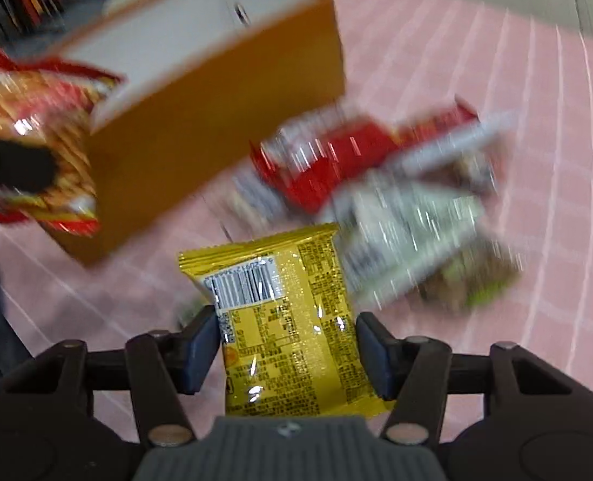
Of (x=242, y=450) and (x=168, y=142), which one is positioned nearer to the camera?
(x=242, y=450)

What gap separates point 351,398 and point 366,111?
0.295 m

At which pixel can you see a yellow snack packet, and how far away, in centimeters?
[290,318], 14.0 centimeters

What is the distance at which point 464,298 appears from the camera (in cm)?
23.1

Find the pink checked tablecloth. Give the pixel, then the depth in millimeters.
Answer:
(591, 237), 254 millimeters

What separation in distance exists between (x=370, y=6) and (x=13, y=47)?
268.4cm

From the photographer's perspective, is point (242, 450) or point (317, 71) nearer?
point (242, 450)

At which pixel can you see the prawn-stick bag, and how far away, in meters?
(42, 140), 0.144 meters

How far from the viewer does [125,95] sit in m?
0.445

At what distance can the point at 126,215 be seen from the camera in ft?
1.020

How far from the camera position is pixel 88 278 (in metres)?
0.316

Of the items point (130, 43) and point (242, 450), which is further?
point (130, 43)

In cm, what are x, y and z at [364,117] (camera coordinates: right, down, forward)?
(5.5, -9.8, 31.3)

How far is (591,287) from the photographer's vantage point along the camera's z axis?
0.235 metres

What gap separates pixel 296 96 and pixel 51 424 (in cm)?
33.2

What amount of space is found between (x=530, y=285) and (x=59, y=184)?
28.6 cm

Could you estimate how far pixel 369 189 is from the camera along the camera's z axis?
0.243 metres

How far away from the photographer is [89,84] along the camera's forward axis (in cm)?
16.3

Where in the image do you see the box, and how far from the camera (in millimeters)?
[214,129], 312 millimeters

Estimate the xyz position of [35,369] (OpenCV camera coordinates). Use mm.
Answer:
(-57, 29, 73)

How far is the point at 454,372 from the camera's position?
88 mm
